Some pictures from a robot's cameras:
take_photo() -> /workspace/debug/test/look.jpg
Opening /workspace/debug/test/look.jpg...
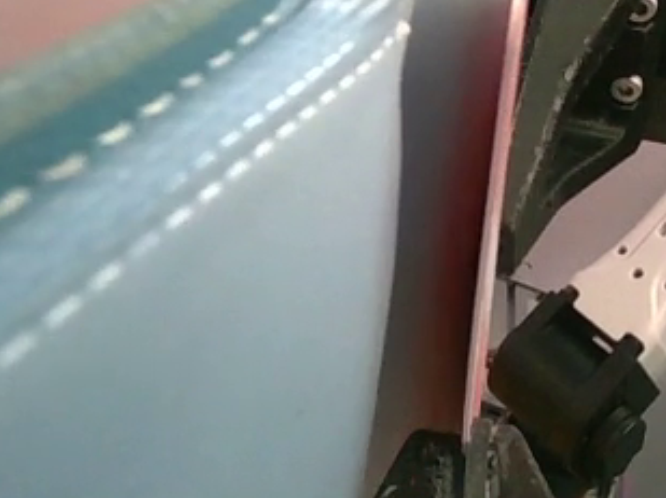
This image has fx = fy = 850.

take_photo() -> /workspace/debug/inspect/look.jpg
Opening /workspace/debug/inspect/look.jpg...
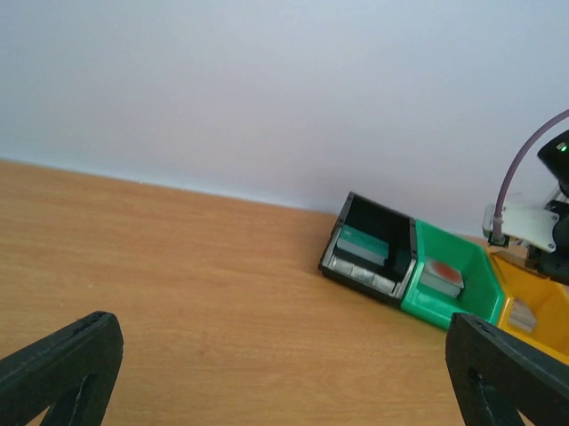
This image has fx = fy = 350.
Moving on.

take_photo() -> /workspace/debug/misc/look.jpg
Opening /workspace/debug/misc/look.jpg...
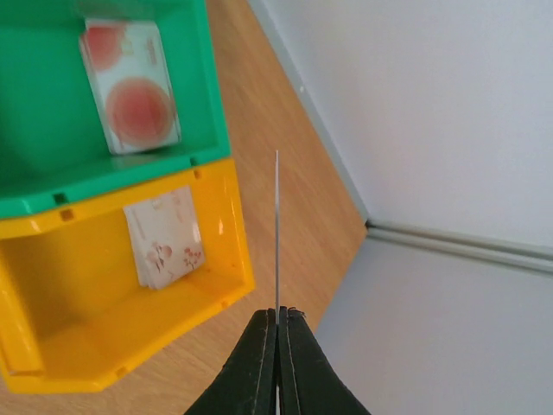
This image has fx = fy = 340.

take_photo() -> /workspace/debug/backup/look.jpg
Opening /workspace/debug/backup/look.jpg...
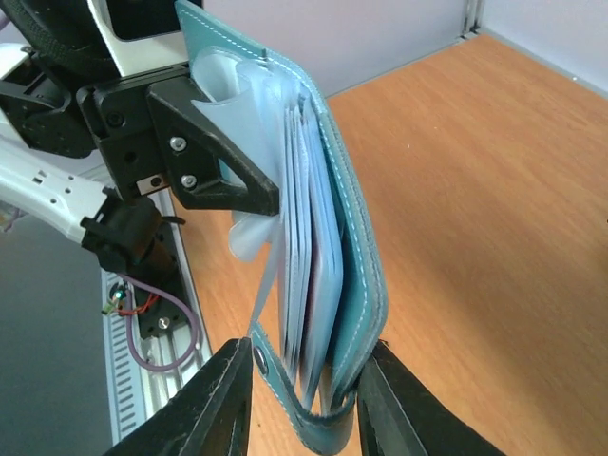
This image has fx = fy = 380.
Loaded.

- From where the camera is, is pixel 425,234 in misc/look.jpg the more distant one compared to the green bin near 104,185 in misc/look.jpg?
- Yes.
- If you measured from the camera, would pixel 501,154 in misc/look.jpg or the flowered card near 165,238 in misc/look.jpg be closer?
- The flowered card near 165,238 in misc/look.jpg.
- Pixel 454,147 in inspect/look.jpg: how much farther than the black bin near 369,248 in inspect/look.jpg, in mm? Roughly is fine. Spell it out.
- One hundred eighteen millimetres.
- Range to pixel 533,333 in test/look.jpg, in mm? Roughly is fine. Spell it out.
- Four hundred sixty-one millimetres.
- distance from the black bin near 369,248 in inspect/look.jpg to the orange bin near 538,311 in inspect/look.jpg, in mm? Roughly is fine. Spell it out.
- Two hundred eighty-one millimetres.
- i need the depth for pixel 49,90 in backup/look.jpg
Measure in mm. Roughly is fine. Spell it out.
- Two hundred fifty-seven millimetres.
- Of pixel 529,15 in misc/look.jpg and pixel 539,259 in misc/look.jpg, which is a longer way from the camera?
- Pixel 539,259 in misc/look.jpg.
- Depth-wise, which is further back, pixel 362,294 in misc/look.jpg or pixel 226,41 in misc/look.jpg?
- Pixel 362,294 in misc/look.jpg.
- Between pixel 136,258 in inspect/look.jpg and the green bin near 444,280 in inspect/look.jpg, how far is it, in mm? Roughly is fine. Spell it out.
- Four hundred sixty millimetres.
